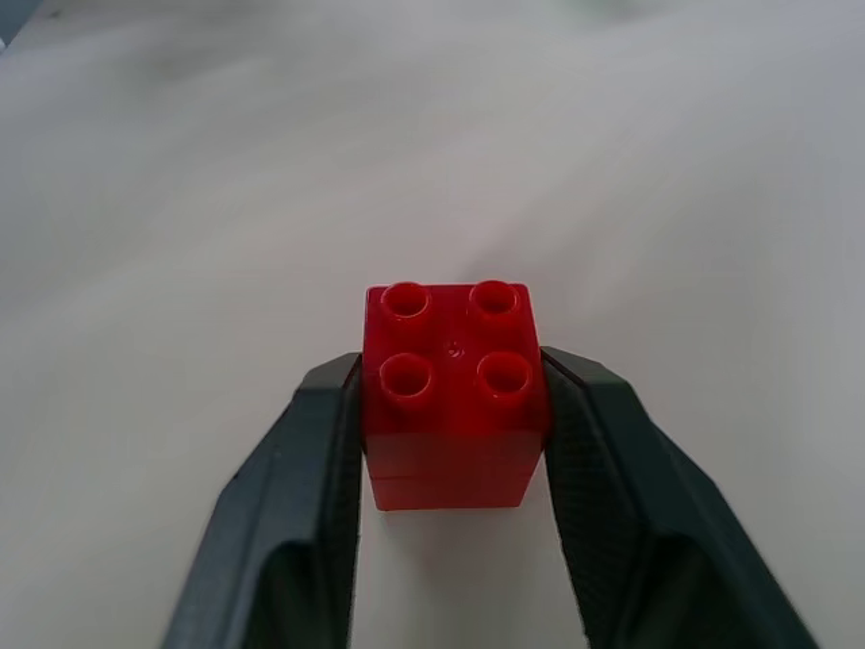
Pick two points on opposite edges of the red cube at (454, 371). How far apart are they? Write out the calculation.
True size ≈ 4.4 cm
Edges: (453, 285), (456, 508)
Size in the image = √((456 − 453)² + (508 − 285)²) = 223 px
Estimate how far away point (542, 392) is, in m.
0.084
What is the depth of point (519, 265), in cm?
15.4
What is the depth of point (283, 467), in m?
0.063
